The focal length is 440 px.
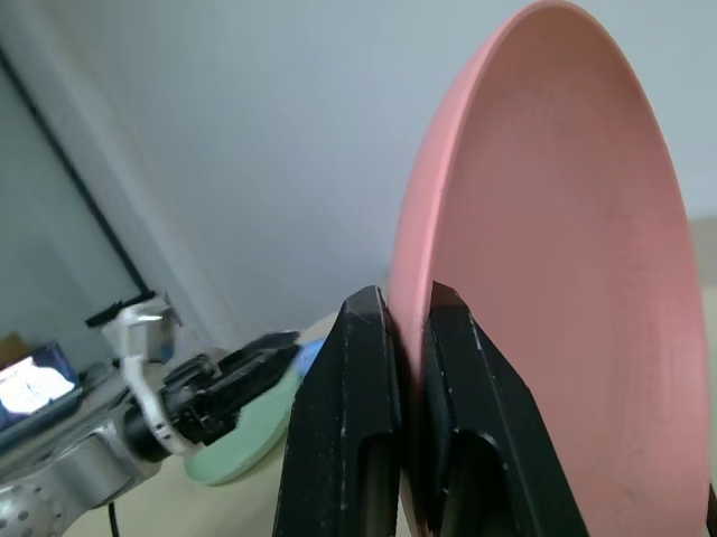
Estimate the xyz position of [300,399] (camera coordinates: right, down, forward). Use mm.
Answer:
(-7, 19, 64)

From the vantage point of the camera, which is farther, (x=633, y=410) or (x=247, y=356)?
(x=247, y=356)

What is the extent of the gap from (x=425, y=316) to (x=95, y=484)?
0.34m

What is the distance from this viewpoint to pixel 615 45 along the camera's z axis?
0.14 metres

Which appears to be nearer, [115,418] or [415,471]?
[415,471]

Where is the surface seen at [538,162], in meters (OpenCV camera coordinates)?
(0.063, -0.036, 0.150)

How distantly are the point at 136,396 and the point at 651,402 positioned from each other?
0.32m

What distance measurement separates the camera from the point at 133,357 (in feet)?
1.03

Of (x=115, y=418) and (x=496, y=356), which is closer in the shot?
(x=496, y=356)

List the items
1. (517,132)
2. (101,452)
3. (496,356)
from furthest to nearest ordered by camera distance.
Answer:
(101,452), (517,132), (496,356)

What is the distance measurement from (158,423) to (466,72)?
0.31m

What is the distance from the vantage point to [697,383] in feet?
0.62

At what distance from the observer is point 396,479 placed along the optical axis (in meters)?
0.06

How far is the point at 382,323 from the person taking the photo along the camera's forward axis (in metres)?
0.07

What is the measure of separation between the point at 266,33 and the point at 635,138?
2.964 feet

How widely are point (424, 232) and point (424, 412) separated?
1.15 inches

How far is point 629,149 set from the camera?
0.582ft

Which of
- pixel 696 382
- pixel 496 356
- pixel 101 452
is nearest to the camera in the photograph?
pixel 496 356

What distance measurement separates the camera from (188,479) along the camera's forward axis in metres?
0.56

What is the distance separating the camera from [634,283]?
192 mm

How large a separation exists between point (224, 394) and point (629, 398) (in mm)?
250

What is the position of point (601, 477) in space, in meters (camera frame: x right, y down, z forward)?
(0.091, 0.077, 0.161)

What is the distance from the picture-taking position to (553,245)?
0.16 metres
